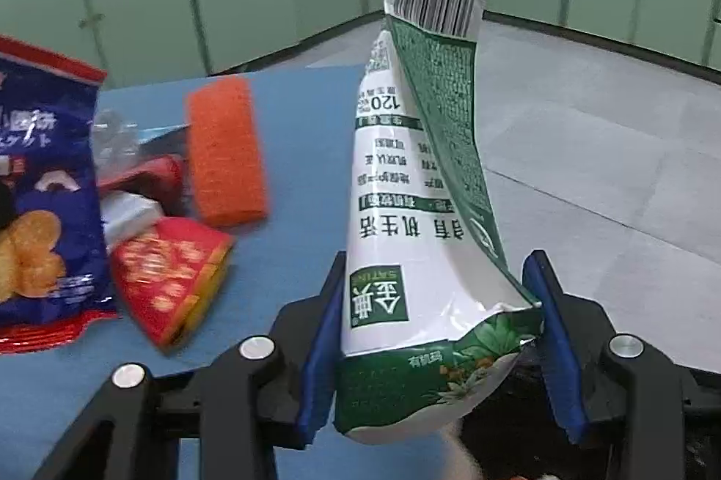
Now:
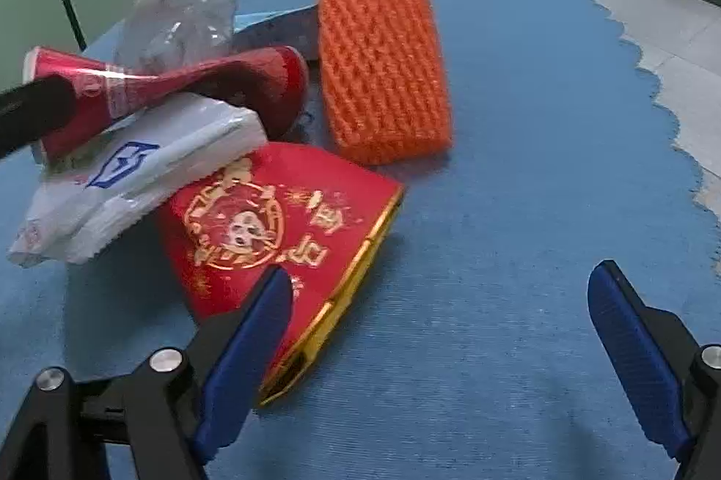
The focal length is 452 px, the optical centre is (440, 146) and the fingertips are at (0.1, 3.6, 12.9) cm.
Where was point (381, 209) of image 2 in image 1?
[222, 250]
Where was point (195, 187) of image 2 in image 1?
[126, 242]
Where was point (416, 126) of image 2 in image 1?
[246, 203]
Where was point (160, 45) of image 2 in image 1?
[99, 162]
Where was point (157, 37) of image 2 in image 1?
[97, 157]
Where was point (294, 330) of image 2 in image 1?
[180, 311]
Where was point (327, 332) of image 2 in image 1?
[197, 312]
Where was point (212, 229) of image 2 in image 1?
[137, 263]
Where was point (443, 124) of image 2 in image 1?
[262, 201]
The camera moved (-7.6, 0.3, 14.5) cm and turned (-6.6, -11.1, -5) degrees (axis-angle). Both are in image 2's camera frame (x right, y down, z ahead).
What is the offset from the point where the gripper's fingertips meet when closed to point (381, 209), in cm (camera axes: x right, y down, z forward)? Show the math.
Same point in image 1: (222, 250)
Lens distortion: too large to triangulate
Depth: about 15.9 cm
Right of the camera = (x - centre x) * depth / focal length = (381 - 440) * 15.9 / 452 = -2.1 cm
Down from the camera = (y - centre y) * depth / focal length = (209 - 146) * 15.9 / 452 = 2.2 cm
From the fingertips = (right, down, depth) - fingertips = (-2.1, 2.2, 15.9) - (0.1, 3.6, 12.9) = (-2.2, -1.4, 3.0) cm
Between the fingers? no
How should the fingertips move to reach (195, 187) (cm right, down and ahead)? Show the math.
Same point in image 1: (126, 242)
Lens distortion: too large to triangulate
Depth: about 14.9 cm
Right of the camera: about -9.1 cm
Down from the camera: about 1.5 cm
From the fingertips = (right, down, depth) - fingertips = (-9.1, 1.5, 14.9) - (0.1, 3.6, 12.9) = (-9.2, -2.1, 2.0) cm
Between the fingers? no
